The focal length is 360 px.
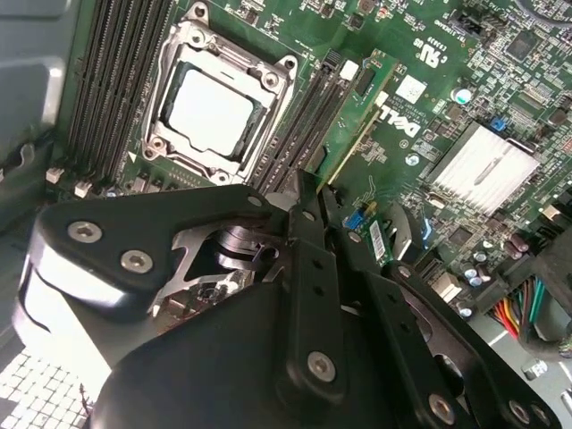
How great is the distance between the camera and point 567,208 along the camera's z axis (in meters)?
0.217

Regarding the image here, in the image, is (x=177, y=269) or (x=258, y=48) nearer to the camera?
(x=177, y=269)

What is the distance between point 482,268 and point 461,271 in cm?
1.3

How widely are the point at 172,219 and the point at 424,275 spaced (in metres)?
0.213

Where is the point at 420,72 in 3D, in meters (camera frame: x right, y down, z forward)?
(0.075, -0.077, 0.196)

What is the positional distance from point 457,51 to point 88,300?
205 millimetres

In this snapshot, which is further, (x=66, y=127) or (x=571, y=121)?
(x=66, y=127)

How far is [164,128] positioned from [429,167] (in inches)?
6.56

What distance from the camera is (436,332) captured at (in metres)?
0.105

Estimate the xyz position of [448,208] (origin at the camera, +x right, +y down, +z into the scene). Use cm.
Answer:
(10.7, -0.2, 23.1)

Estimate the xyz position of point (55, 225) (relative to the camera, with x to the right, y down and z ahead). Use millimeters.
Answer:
(-47, 3, 72)

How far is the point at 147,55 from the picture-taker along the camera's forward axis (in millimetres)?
205

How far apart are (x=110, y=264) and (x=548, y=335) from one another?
9.21 inches

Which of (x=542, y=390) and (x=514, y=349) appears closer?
(x=542, y=390)

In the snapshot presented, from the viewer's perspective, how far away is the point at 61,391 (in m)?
0.414

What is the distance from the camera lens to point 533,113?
0.198 metres

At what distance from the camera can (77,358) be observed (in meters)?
0.072

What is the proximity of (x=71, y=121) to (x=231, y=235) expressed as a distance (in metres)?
0.181

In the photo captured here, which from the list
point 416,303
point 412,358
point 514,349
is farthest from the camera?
point 514,349

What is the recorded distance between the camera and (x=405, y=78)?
0.198 metres

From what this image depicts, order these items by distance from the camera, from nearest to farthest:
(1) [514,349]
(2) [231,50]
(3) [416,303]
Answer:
(3) [416,303] → (2) [231,50] → (1) [514,349]

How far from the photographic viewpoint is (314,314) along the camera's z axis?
7.7 cm

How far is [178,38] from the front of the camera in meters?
0.196
